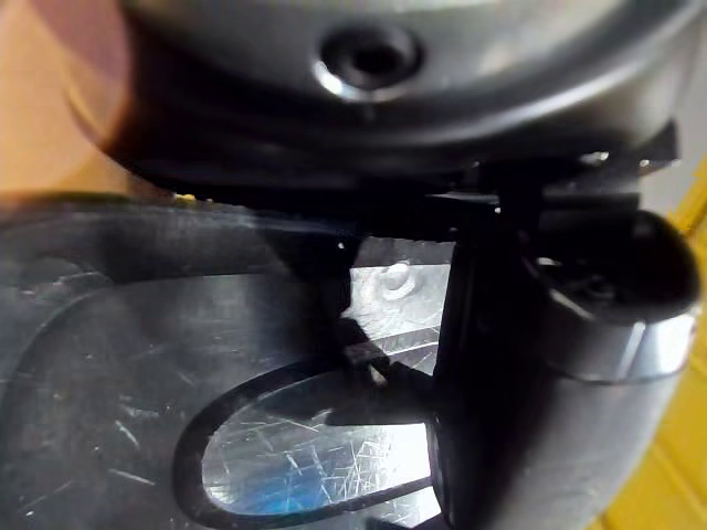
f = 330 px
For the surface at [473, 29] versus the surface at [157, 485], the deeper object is the surface at [157, 485].
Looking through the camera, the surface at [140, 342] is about 2.7 inches away.
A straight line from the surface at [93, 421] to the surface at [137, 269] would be 1.4 inches long.
